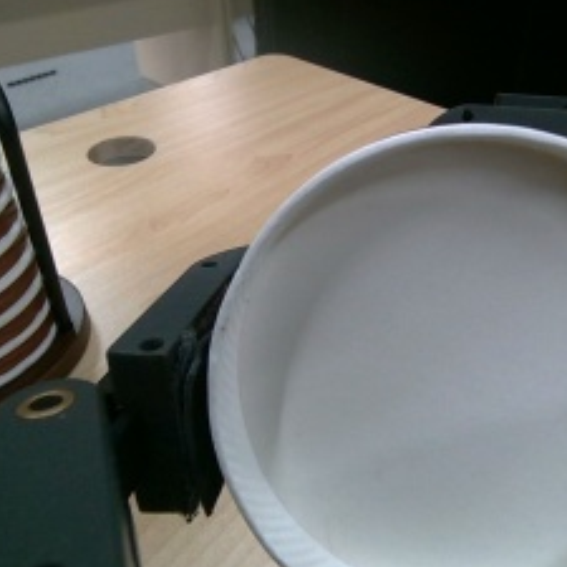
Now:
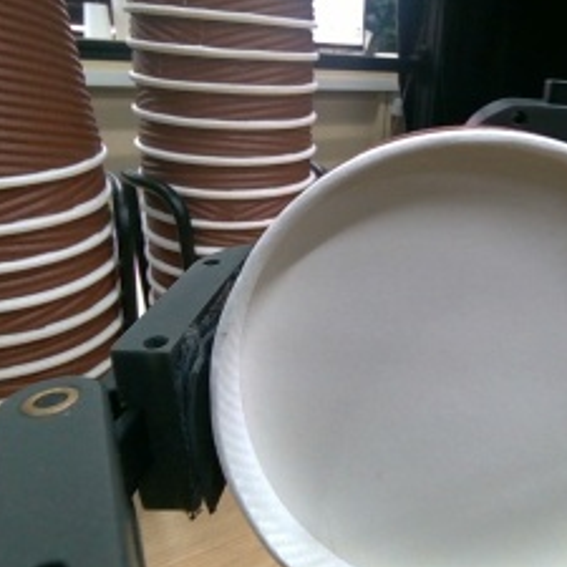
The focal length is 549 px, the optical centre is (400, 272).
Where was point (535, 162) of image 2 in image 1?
moved
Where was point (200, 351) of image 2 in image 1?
on the gripper
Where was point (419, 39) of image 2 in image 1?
out of view
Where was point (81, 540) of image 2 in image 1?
on the gripper
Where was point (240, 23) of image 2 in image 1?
out of view
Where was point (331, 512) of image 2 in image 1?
moved
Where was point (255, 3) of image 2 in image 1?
out of view
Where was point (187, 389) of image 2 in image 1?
on the gripper
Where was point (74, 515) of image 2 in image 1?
on the gripper
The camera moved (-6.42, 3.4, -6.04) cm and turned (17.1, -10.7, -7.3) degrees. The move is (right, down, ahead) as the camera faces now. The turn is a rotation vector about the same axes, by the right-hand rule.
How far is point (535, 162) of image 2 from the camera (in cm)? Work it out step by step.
In image 1: it moved, so can't triangulate
Depth ≈ 7.8 cm
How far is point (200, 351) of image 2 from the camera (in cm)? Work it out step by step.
In image 1: it moves with the camera, so can't triangulate
Depth ≈ 8.0 cm
